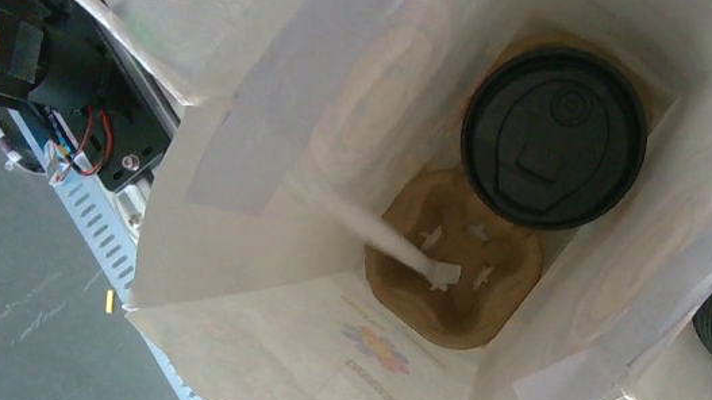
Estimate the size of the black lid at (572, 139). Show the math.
True size ≈ 8.6 cm
Edge pixels: (462, 139), (646, 139)
Apparent size = 646 - 462 = 184 px
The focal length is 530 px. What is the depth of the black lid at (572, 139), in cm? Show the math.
Depth = focal length · true size / apparent size = 530 · 8.6 / 184 = 24.8 cm
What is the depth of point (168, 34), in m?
0.444
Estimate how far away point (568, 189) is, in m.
0.254
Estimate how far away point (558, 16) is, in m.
0.334
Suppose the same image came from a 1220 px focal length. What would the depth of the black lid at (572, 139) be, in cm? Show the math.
Depth = focal length · true size / apparent size = 1220 · 8.6 / 184 = 57.0 cm
